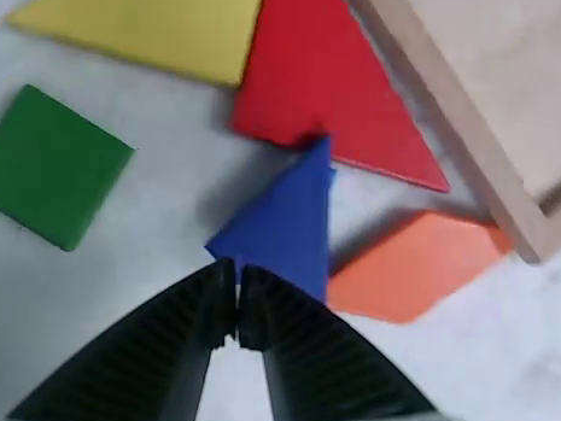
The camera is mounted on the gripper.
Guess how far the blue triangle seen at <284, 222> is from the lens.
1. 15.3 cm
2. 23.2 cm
1
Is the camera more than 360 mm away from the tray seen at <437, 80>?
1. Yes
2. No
2
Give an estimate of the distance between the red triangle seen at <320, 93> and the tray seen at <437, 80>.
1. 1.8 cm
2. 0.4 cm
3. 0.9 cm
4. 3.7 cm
4
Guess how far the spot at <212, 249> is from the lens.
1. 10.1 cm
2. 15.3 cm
2
